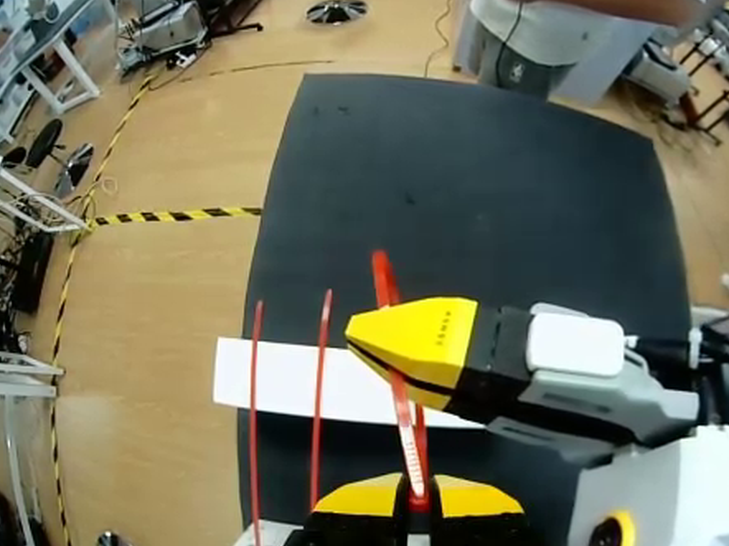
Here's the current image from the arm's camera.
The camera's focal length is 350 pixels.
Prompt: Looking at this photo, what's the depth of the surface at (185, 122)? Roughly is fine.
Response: Depth: 1.54 metres.

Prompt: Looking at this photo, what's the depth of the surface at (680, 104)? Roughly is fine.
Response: Depth: 1.55 metres.

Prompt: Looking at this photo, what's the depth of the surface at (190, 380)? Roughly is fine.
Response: Depth: 1.16 metres.

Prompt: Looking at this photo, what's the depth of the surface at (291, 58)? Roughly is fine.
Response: Depth: 1.63 metres.

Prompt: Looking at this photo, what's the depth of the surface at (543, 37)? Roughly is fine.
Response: Depth: 0.53 metres.

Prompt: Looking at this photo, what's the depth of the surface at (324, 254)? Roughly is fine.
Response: Depth: 0.44 metres.

